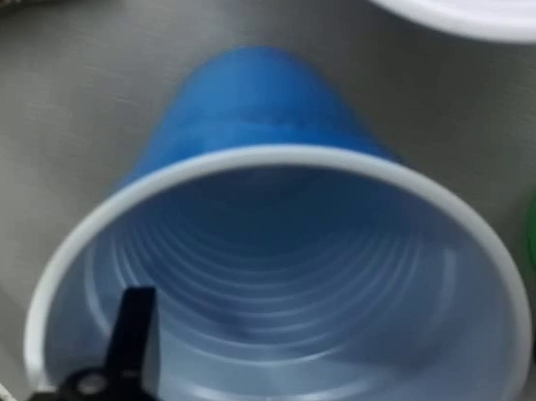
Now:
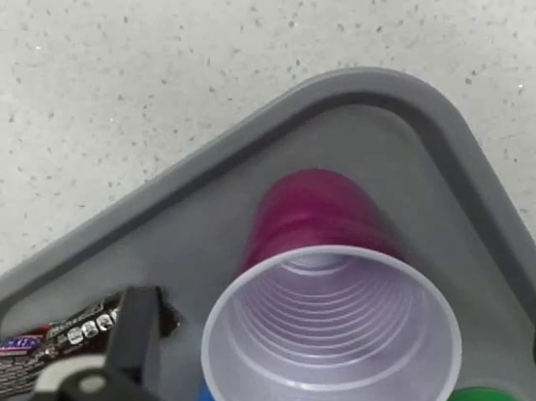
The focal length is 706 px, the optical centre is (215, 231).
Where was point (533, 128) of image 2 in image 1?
out of view
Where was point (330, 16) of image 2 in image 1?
out of view
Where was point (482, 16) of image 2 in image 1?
out of view
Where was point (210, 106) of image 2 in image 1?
out of view
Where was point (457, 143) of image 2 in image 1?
out of view
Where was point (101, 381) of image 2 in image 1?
on the gripper
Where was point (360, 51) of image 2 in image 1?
out of view
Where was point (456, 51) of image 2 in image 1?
out of view
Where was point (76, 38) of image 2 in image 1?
out of view
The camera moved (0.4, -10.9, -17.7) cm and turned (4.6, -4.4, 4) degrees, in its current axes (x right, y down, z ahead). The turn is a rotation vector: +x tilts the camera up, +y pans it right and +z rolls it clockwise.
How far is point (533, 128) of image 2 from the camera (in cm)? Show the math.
In image 1: out of view, so can't triangulate
Depth by eye ~ 33.4 cm
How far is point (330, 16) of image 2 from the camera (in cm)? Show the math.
In image 1: out of view, so can't triangulate
Depth by eye ~ 31.8 cm
